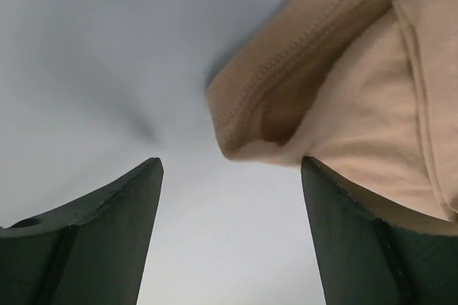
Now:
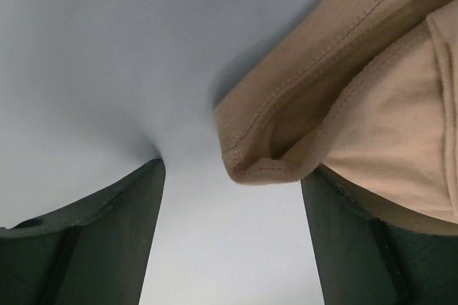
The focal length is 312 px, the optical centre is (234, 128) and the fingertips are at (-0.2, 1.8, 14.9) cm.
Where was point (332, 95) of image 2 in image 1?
[318, 80]
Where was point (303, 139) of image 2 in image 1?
[294, 120]
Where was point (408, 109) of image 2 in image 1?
[384, 88]
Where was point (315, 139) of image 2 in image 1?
[304, 119]
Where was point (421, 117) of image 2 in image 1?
[397, 96]
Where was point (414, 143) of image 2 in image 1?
[393, 122]
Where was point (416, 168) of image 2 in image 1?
[397, 149]
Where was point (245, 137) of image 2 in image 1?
[235, 115]
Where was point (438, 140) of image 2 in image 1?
[413, 119]
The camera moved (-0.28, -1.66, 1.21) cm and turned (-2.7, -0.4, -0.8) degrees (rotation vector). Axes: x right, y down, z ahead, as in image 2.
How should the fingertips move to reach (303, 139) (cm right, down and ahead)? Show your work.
In image 1: (294, 120)
Lens distortion: small
Corrected for the turn = (294, 120) rotated by (2.7, 0.4, 0.8) degrees = (297, 106)
Shift in y = 106 - 139 = -33 px
Pixels from centre = 106 - 128 = -22 px
Depth = (focal length * move down - pixels from centre * move ahead) / shift = (312 * (-1.66) - (-22) * 1.21) / (-33) = (-517.92 - (-26.62)) / (-33) = -491.3 / (-33) = 14.9 cm
Right of the camera = (x - centre x) * depth / focal length = (303 - 234) * 14.9 / 312 = 3.3 cm
Down from the camera = (y - centre y) * depth / focal length = (139 - 128) * 14.9 / 312 = 0.5 cm
From the fingertips = (right, down, depth) - fingertips = (3.3, 0.5, 14.9) - (-0.2, 1.8, 14.9) = (3.5, -1.3, 0.0) cm
Would the fingertips close on that exact spot? maybe
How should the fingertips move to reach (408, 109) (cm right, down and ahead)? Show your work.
In image 1: (384, 88)
Lens distortion: small
Corrected for the turn = (384, 88) rotated by (2.7, 0.4, 0.8) degrees = (388, 75)
Shift in y = 75 - 109 = -34 px
Pixels from centre = 75 - 128 = -53 px
Depth = (focal length * move down - pixels from centre * move ahead) / shift = (312 * (-1.66) - (-53) * 1.21) / (-34) = (-517.92 - (-64.13)) / (-34) = -453.79 / (-34) = 13.3 cm
Right of the camera = (x - centre x) * depth / focal length = (408 - 234) * 13.3 / 312 = 7.4 cm
Down from the camera = (y - centre y) * depth / focal length = (109 - 128) * 13.3 / 312 = -0.8 cm
From the fingertips = (right, down, depth) - fingertips = (7.4, -0.8, 13.3) - (-0.2, 1.8, 14.9) = (7.6, -2.6, -1.6) cm
Would the fingertips close on that exact spot? no
